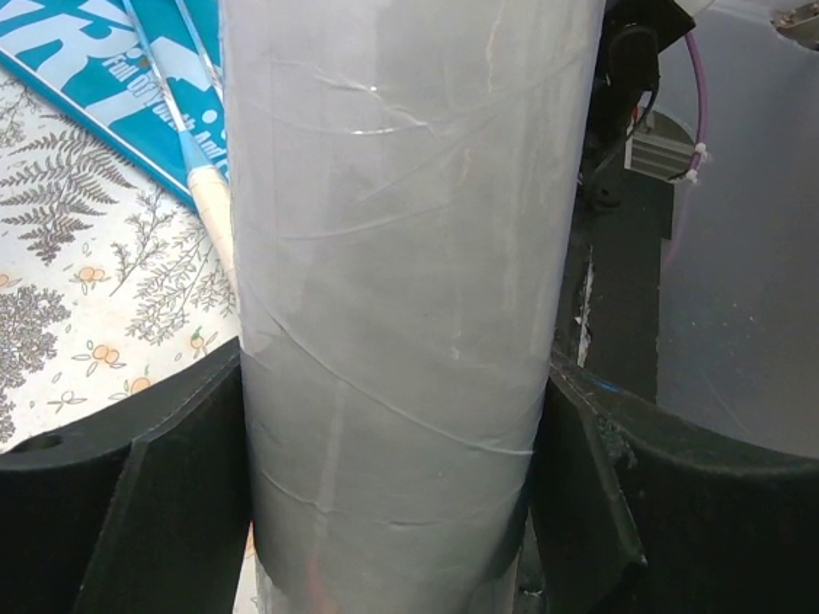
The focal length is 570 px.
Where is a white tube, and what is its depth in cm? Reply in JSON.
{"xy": [410, 54], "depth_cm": 7.0}
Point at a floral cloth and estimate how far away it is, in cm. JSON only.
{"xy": [86, 290], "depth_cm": 37.7}
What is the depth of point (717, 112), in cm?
55.8
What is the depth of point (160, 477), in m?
0.08
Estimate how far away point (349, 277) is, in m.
0.08
